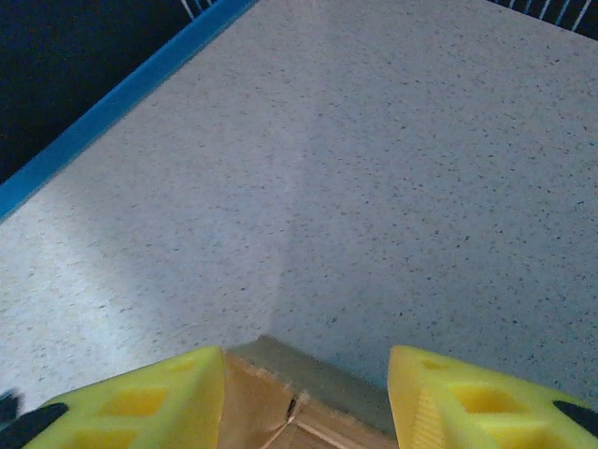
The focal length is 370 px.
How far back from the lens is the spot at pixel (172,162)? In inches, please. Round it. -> Roughly 17 inches
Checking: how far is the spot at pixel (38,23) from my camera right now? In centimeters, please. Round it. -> Roughly 44 centimeters
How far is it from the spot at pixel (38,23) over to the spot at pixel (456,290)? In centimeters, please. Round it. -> Roughly 56 centimeters
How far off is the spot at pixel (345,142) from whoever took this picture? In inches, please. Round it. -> Roughly 16 inches
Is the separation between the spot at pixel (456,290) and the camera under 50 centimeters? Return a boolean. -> True
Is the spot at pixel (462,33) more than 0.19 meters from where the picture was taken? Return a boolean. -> True
